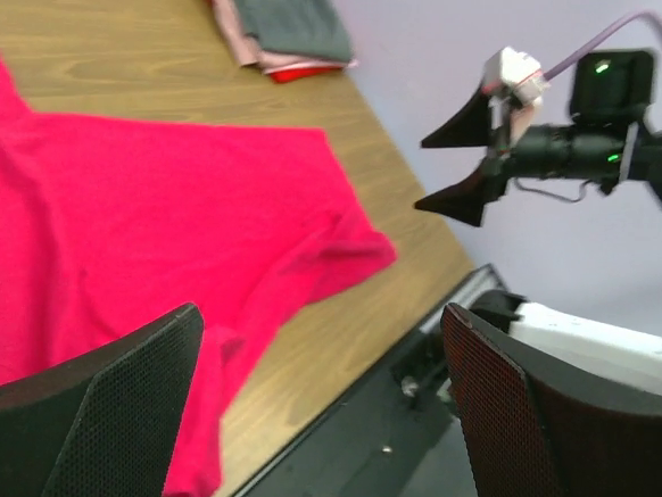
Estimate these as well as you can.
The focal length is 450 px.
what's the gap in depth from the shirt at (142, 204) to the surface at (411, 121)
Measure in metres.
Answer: 0.428
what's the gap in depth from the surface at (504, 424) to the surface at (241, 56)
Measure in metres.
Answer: 0.595
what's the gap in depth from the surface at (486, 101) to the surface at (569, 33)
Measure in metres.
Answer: 0.227
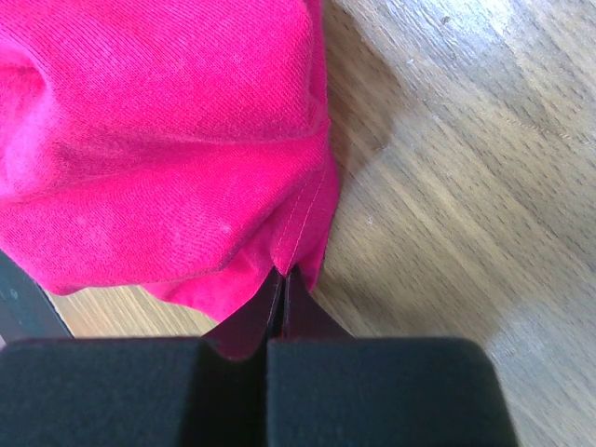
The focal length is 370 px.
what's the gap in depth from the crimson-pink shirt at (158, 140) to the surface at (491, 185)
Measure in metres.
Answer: 0.024
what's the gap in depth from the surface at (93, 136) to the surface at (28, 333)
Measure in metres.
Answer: 0.253
